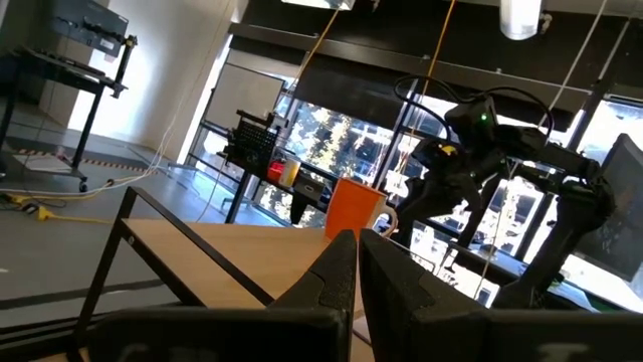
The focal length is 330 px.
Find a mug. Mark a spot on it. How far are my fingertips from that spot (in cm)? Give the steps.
Where the fingertips would meet: pixel (354, 241), depth ≈ 11.0 cm
Mug: pixel (358, 202), depth ≈ 55.9 cm
Forward = object depth - fingertip depth = 55.9 - 11.0 = 44.9 cm
Right of the fingertips ≈ 4.8 cm
Down from the fingertips ≈ 1.2 cm
Distance = sqrt(forward^2 + right^2 + down^2) = sqrt(44.9^2 + 4.8^2 + 1.2^2) = 45.2 cm
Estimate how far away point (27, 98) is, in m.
3.071
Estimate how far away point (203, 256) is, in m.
0.294
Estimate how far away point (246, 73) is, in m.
4.011
